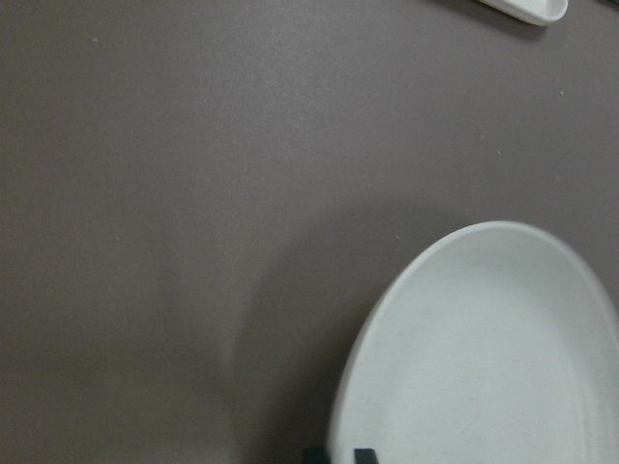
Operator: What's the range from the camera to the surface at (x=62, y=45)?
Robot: Roughly 0.18 m
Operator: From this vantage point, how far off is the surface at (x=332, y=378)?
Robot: Roughly 0.20 m
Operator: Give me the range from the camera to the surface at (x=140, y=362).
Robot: Roughly 0.17 m
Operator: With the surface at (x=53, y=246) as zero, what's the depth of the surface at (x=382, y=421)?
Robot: Roughly 0.03 m
